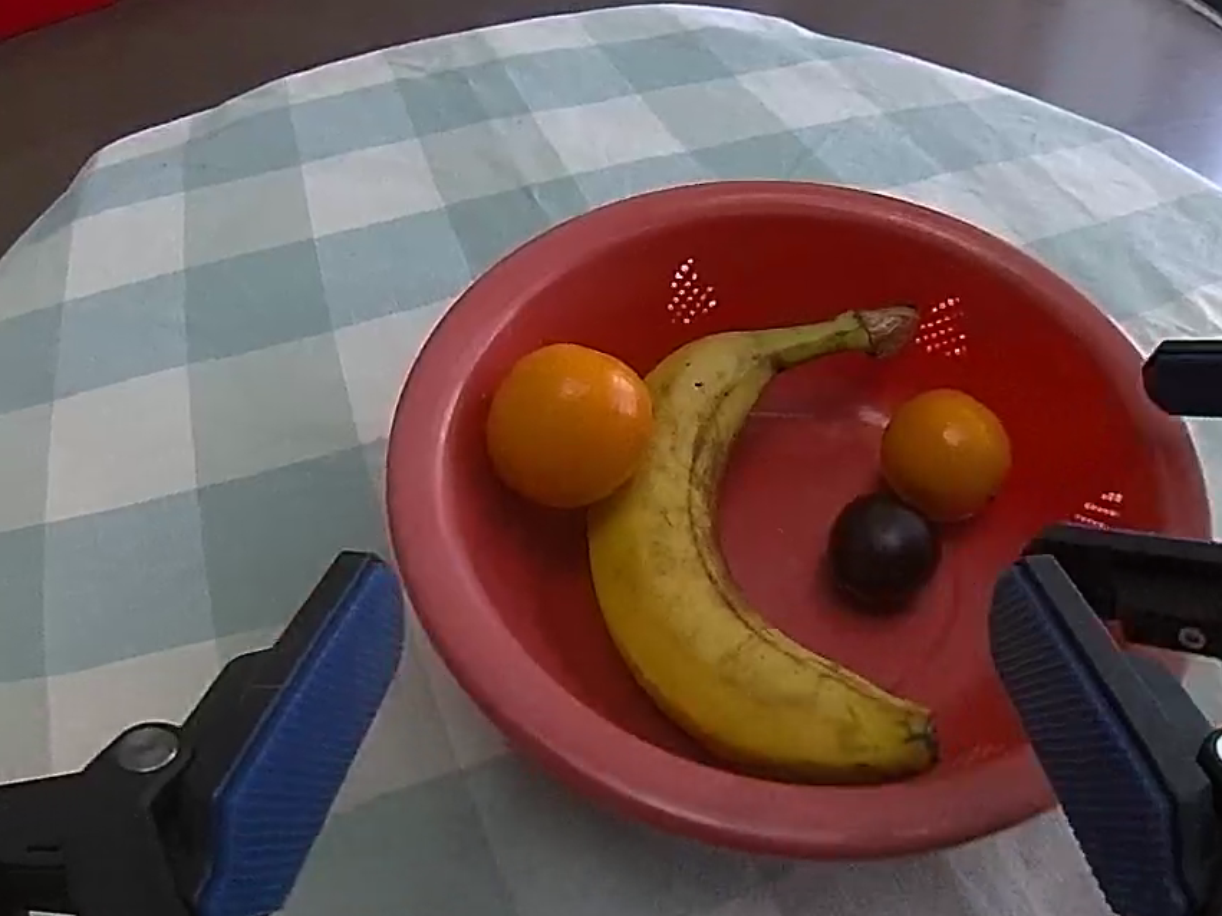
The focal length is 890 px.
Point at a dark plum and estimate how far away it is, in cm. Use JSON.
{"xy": [883, 550], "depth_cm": 22.0}
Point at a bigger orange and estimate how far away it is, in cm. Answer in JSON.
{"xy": [567, 421], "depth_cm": 19.8}
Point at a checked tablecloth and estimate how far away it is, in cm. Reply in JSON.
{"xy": [177, 447], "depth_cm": 24.1}
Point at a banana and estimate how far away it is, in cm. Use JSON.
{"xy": [708, 562], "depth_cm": 20.3}
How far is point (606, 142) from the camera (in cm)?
37.8
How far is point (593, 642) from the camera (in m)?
0.203
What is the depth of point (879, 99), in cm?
42.7
